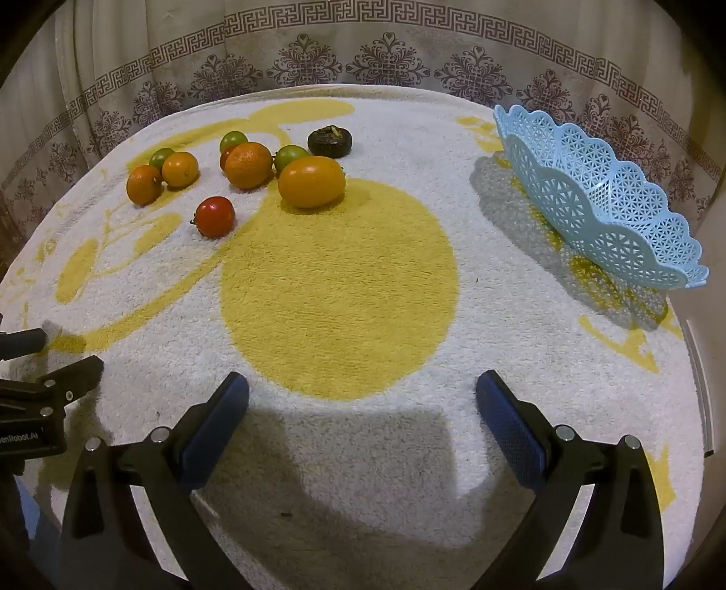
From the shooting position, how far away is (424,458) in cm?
9.1

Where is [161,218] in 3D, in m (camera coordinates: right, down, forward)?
(-0.163, -0.065, 0.181)

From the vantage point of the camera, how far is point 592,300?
12.3 centimetres

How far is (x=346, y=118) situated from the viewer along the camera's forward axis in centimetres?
27.7

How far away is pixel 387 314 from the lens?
0.419ft

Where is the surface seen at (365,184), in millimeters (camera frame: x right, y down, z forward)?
(4, -82, 191)

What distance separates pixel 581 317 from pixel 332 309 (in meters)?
0.134

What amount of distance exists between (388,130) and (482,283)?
20.5cm

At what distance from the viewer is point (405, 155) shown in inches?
8.51

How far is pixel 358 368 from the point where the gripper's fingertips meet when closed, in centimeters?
1.7

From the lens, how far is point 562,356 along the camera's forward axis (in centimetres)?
10.6

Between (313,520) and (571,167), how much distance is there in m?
0.337

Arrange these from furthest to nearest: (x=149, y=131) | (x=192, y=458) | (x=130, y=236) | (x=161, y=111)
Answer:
(x=161, y=111)
(x=149, y=131)
(x=130, y=236)
(x=192, y=458)

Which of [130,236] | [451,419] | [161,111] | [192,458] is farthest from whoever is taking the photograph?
[161,111]

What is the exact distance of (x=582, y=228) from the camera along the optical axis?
108 millimetres

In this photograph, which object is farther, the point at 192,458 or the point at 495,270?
the point at 495,270

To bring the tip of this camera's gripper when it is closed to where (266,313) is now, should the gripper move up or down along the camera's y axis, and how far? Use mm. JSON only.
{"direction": "up", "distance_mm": 29}

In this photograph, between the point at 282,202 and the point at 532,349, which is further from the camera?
the point at 282,202

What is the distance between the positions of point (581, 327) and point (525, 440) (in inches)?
3.49

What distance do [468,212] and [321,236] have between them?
0.097m

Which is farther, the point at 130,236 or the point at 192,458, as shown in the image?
the point at 130,236

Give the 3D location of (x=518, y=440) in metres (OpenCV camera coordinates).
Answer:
(0.049, 0.044, 0.068)

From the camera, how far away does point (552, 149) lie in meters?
0.199

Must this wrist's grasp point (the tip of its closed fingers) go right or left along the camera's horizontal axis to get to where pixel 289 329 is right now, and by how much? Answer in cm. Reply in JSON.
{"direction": "left", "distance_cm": 3.3}

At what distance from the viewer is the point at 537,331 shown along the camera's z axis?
116 millimetres

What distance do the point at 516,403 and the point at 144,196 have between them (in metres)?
0.300

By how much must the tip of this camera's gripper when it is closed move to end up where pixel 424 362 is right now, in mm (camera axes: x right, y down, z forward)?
(26, -9, -16)
